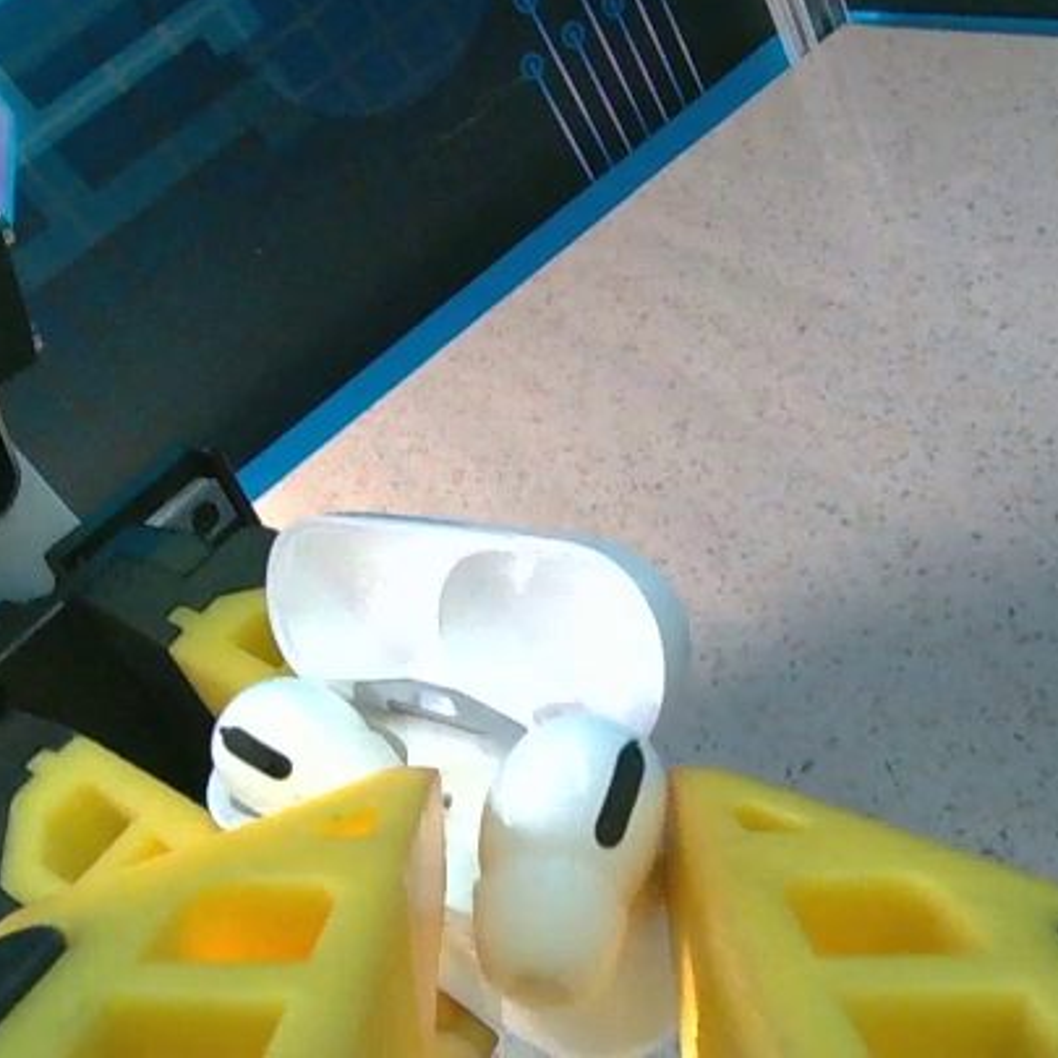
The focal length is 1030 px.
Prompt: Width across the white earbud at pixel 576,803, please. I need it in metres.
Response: The true width of the white earbud at pixel 576,803 is 0.014 metres.

